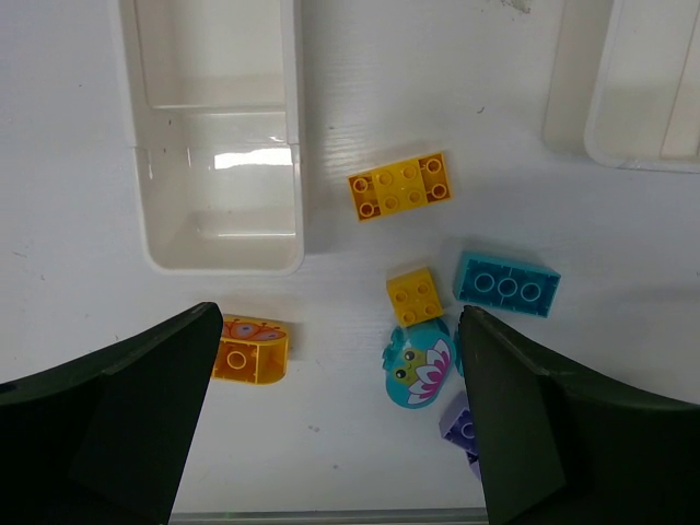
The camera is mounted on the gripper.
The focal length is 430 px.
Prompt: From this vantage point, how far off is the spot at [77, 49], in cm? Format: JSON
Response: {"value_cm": 28.3}

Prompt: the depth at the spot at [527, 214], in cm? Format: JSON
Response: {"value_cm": 29.4}

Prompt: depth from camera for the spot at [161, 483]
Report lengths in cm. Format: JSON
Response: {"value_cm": 10.9}

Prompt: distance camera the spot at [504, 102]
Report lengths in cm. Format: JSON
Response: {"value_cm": 27.6}

